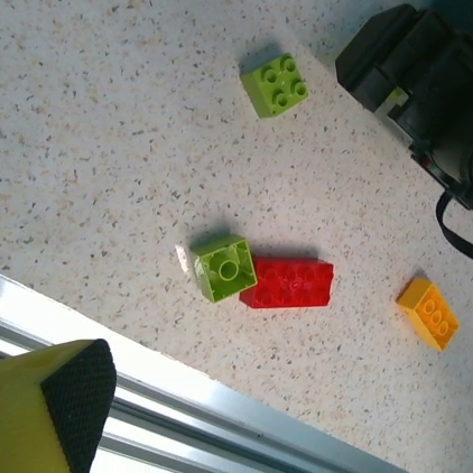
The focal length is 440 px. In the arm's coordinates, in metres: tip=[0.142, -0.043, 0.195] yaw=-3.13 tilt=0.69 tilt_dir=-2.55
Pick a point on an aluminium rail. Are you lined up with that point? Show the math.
Aluminium rail: at (65, 327)
Going straight down, the gripper lands at: (109, 231)
Gap right in the picture: about -0.026 m
Gap up in the picture: about -0.053 m
Picture right, in the arm's axes = (cos(yaw), sin(yaw)) = (cos(-3.13), sin(-3.13)) = (-1.000, -0.012)
Picture up, in the arm's axes = (-sin(yaw), cos(yaw)) = (0.012, -1.000)
Move = gap right * picture right + gap up * picture up = -0.026 * (-1.000, -0.012) + (-0.053) * (0.012, -1.000) = (0.025, 0.053) m
Goal = tip + move = (0.142, -0.043) + (0.025, 0.053) = (0.167, 0.010) m
Distance to move = sqrt(0.025^2 + 0.053^2) = 0.059 m
Lined up (within 0.02 m)? 0.059 >= 0.02, so no
